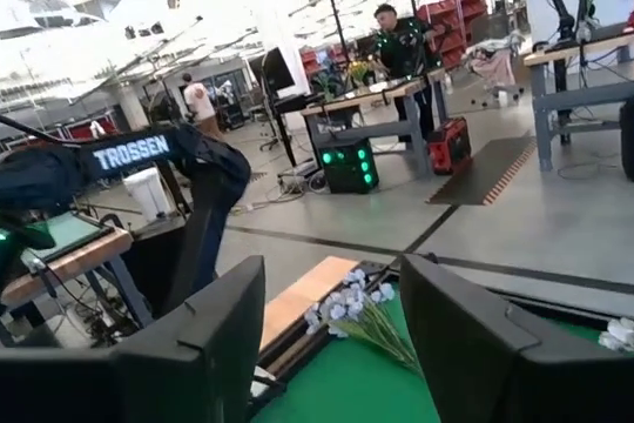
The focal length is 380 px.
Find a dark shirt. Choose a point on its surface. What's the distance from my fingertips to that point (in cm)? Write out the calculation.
Where the fingertips would meet: pixel (331, 273), depth ≈ 10.9 cm
Dark shirt: pixel (403, 46), depth ≈ 338.0 cm
Forward = object depth - fingertip depth = 338.0 - 10.9 = 327.1 cm
Right of the fingertips ≈ 95.3 cm
Down from the fingertips ≈ -145.6 cm
Straight-line distance = sqrt(forward^2 + right^2 + down^2) = sqrt(327.1^2 + 95.3^2 + (-145.6)^2) = 370.5 cm
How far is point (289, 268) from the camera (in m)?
2.683
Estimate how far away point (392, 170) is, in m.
3.856
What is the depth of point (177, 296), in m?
0.475
